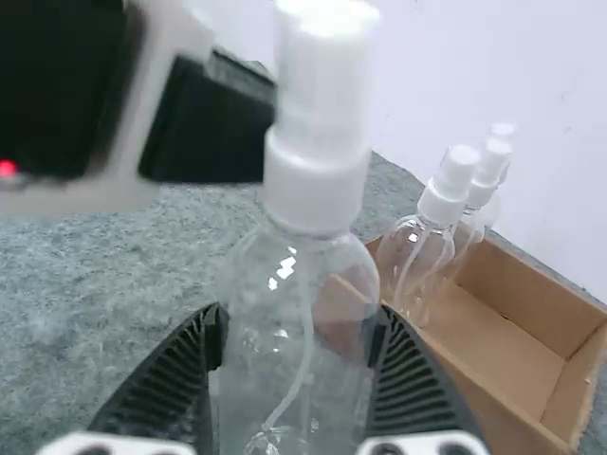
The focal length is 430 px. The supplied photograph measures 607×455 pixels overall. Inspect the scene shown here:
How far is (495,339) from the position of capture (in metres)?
0.35

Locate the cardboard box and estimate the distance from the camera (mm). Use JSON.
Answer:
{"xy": [531, 322], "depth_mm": 359}

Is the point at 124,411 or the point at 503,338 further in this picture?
the point at 503,338

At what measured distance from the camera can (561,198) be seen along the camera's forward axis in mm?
478

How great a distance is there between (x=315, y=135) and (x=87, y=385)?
210mm

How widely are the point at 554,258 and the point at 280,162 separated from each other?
506 millimetres

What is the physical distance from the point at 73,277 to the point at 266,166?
9.47 inches

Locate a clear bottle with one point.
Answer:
(294, 313)

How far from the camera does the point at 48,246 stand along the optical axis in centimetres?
29.0

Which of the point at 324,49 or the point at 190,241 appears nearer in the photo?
the point at 324,49

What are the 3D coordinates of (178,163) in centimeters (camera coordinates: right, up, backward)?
(-2.6, 1.3, -8.4)

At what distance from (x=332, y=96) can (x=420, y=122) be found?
529mm

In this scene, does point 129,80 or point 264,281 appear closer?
point 129,80

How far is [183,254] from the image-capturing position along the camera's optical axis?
1.053ft

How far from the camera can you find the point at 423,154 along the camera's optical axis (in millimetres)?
581

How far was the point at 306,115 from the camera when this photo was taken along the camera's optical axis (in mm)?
79

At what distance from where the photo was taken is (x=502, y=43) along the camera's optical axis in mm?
477

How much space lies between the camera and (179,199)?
369 mm

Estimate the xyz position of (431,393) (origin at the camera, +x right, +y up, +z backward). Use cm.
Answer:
(2.5, -3.4, -8.9)
